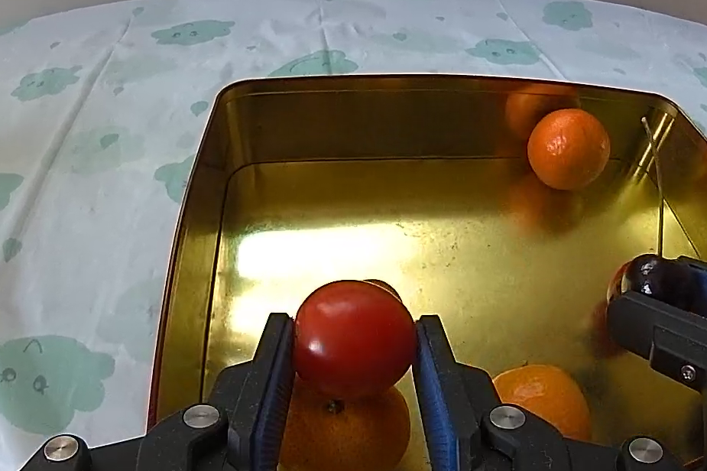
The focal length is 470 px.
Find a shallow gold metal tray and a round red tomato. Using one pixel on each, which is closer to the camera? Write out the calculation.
Shallow gold metal tray: pixel (407, 182), depth ~ 22.6 cm
Round red tomato: pixel (355, 334), depth ~ 10.1 cm
Depths: 10.1 < 22.6
Closer to the camera: round red tomato
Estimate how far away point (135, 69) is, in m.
0.302
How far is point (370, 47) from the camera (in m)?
0.327
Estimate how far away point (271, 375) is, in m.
0.089
